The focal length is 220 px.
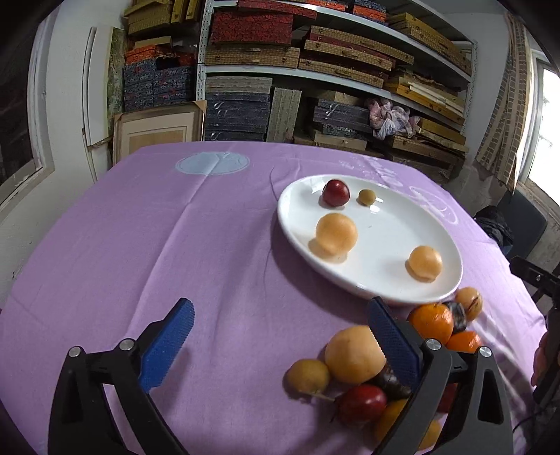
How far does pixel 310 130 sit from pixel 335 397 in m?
1.398

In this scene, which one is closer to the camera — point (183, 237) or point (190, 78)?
point (183, 237)

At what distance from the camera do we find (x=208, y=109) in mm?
1088

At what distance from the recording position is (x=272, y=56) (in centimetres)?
87.8

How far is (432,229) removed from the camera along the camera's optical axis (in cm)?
27.6

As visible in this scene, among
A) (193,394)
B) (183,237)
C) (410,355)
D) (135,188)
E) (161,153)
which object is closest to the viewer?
(410,355)

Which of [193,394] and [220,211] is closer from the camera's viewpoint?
[193,394]

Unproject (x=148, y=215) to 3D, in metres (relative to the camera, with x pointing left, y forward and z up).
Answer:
(0.192, 0.269, 0.033)

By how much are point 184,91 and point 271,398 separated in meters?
1.497

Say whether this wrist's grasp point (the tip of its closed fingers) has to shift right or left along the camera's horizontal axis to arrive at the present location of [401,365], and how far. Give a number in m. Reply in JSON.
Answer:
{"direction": "right", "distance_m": 0.050}

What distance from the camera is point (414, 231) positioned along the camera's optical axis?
29.2cm

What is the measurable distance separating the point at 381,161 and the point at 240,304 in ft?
2.158

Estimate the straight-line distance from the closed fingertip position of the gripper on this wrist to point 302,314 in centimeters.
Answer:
6.5

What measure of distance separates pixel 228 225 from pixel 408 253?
0.792ft

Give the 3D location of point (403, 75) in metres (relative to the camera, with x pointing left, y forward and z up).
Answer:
(-0.838, 0.968, 1.113)

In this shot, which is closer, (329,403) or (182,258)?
(329,403)

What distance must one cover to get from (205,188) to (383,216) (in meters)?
0.298

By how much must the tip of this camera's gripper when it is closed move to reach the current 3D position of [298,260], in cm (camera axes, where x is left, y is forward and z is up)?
(-2.0, 10.4, 1.0)

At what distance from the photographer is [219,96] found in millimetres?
1048

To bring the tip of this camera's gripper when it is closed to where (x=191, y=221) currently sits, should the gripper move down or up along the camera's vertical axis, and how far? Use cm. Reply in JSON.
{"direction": "up", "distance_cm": 5.7}

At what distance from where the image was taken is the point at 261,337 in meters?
0.162

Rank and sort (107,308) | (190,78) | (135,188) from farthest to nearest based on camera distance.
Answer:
(190,78) > (135,188) > (107,308)

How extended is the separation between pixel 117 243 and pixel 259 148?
43.2 centimetres

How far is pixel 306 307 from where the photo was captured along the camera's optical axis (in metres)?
0.190

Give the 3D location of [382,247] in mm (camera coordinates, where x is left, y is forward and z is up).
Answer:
(-131, 256, -12)

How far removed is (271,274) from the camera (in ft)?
0.709

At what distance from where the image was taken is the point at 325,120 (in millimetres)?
1152
